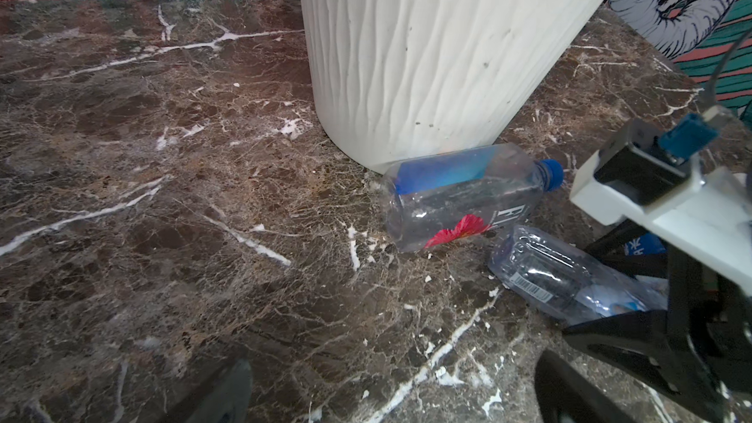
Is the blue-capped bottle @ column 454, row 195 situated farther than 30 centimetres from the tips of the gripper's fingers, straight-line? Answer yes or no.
no

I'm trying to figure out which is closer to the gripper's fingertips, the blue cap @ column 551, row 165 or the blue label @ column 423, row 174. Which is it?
the blue label

